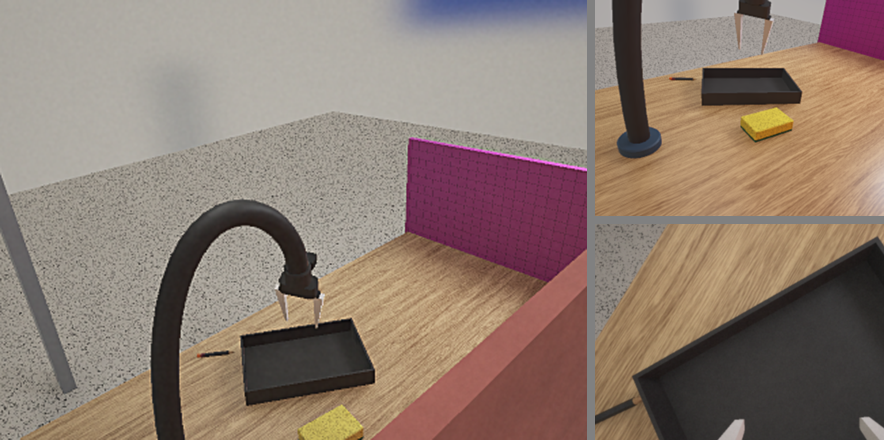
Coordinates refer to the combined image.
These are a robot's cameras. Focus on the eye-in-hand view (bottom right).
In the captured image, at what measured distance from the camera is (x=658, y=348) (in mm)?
313

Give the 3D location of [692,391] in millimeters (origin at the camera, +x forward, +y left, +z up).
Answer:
(287, 53, -72)

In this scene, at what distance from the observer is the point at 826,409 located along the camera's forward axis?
0.239 metres

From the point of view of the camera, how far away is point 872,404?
22.6cm

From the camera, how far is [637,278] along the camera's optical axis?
1.114 ft

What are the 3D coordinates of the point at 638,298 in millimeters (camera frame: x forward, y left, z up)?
(334, 127, 42)

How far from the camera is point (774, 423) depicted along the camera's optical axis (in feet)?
0.829

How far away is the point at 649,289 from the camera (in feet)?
1.088

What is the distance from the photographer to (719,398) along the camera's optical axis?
276mm

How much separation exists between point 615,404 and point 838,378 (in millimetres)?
275

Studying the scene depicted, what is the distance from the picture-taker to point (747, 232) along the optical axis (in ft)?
1.008
